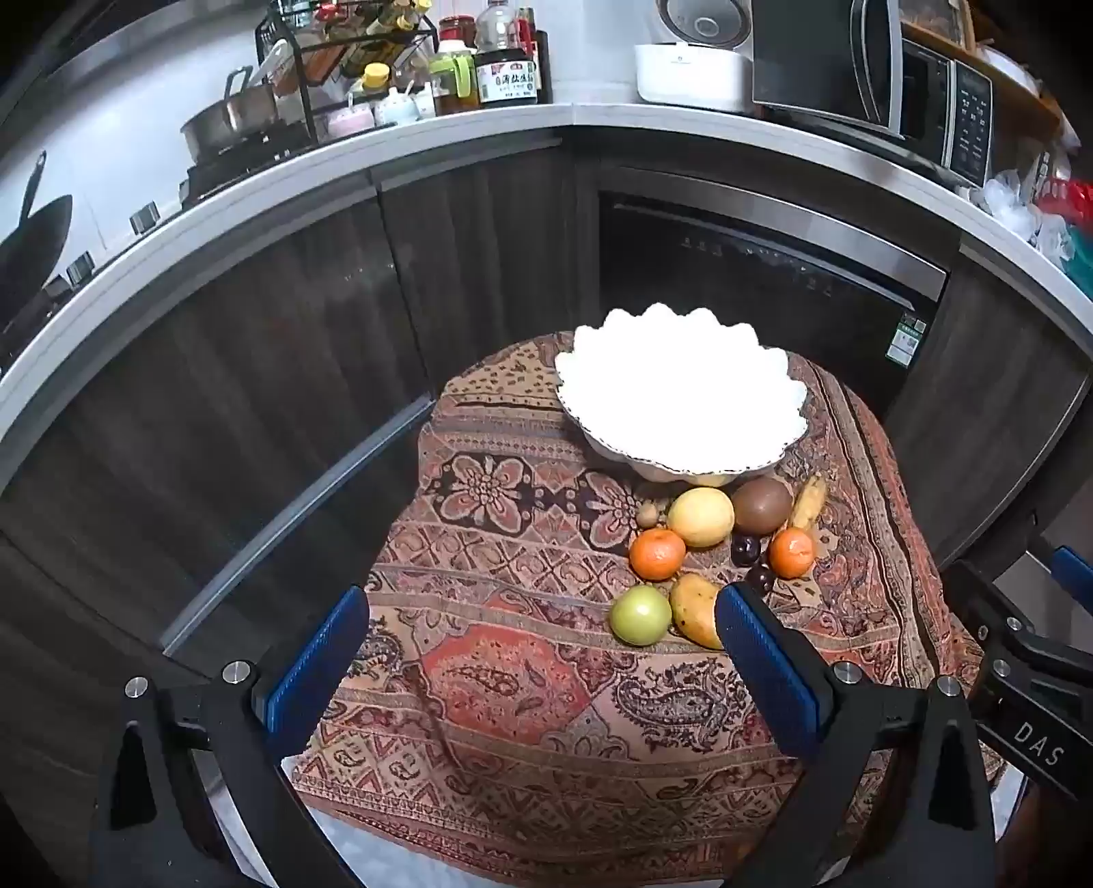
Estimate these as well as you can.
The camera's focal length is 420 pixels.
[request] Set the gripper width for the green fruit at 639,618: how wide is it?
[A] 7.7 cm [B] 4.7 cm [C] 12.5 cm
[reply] [B]
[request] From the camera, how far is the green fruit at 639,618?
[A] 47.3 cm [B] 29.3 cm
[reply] [B]
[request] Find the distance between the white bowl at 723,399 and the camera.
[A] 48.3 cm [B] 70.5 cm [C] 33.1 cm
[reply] [A]
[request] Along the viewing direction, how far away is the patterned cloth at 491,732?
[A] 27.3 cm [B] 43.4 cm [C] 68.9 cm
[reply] [A]
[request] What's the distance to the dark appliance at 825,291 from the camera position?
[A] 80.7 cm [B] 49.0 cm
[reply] [B]
